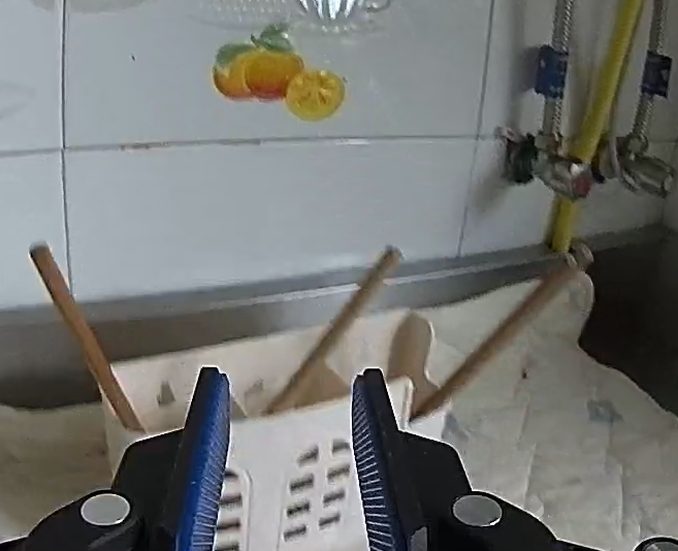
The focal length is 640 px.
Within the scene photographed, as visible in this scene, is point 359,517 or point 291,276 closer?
point 359,517

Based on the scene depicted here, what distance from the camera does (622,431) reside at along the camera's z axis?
51.6 cm

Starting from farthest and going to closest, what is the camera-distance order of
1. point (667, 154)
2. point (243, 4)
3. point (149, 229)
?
point (667, 154) > point (149, 229) > point (243, 4)

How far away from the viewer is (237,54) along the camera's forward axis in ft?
1.309

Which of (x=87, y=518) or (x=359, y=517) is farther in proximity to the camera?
(x=359, y=517)

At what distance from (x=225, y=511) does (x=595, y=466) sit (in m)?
0.319

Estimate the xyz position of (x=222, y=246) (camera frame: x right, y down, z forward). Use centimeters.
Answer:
(-8.4, -2.1, 45.4)

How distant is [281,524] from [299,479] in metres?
0.033

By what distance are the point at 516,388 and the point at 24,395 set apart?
0.422 metres

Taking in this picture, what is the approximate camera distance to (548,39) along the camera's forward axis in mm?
519

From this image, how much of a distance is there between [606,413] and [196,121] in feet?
1.429

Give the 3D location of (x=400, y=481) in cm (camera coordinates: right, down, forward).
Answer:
(0.9, 3.0, 8.9)

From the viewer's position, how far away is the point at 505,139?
539 millimetres

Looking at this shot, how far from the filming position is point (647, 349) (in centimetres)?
67.2

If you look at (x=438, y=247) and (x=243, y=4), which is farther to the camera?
(x=438, y=247)

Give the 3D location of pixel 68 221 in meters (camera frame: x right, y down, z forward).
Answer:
(-0.177, -0.034, 0.391)

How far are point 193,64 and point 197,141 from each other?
0.173ft

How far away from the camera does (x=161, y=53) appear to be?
1.231 ft

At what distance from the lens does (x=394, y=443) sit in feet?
0.325

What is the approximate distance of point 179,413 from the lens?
1.076 ft

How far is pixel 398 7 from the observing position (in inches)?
17.29

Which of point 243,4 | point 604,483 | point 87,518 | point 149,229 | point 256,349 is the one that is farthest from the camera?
point 604,483

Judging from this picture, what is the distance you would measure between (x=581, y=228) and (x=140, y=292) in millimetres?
442
